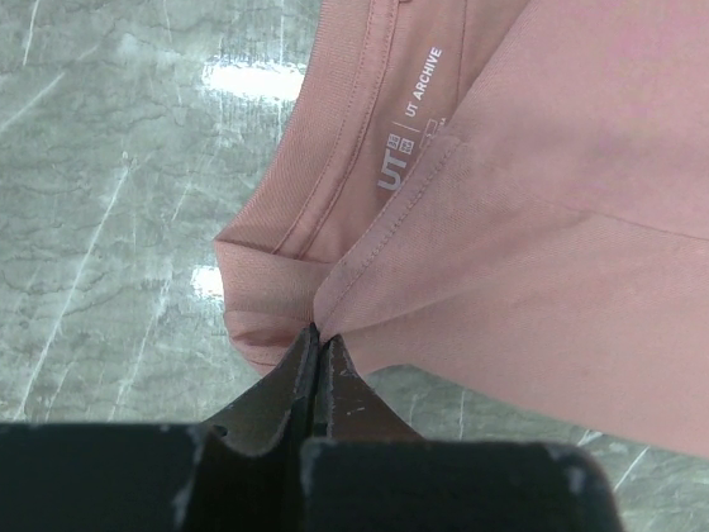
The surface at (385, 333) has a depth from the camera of 19.3 cm.
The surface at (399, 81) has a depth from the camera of 18.1 cm.
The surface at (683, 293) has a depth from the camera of 19.2 cm.
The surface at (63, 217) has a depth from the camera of 19.7 cm.
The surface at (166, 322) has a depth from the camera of 20.8 cm.
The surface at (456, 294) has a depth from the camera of 18.9 cm.
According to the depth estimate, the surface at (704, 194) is 18.2 cm from the camera.
